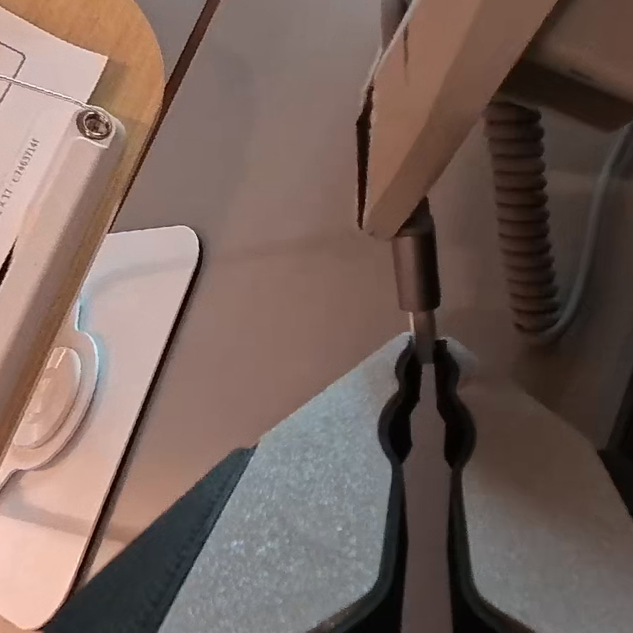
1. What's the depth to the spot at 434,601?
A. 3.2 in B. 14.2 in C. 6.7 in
C
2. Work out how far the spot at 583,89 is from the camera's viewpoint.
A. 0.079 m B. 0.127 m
B
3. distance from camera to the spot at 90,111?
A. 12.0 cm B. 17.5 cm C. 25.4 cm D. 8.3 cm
C
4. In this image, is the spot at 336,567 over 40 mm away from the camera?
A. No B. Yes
B
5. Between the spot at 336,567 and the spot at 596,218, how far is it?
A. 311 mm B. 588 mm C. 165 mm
C
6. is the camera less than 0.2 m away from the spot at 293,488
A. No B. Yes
B
